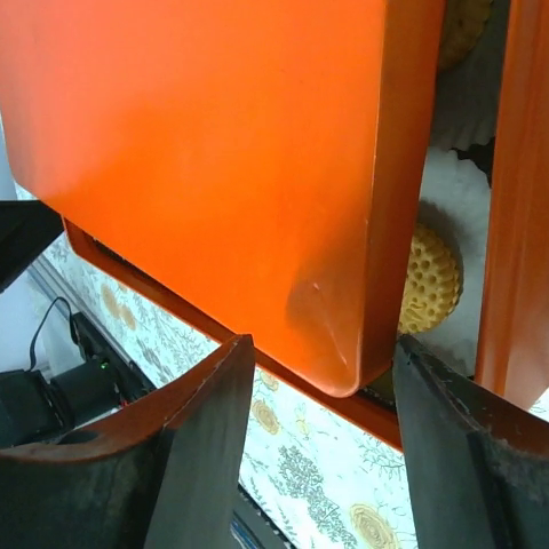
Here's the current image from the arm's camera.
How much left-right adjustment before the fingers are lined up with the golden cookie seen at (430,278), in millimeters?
Right: 42 millimeters

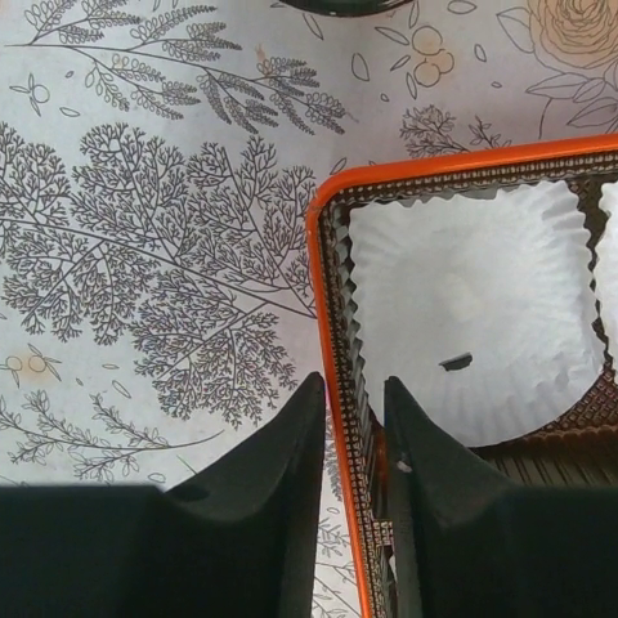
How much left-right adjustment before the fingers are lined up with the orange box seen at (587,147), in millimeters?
Right: 60 millimeters

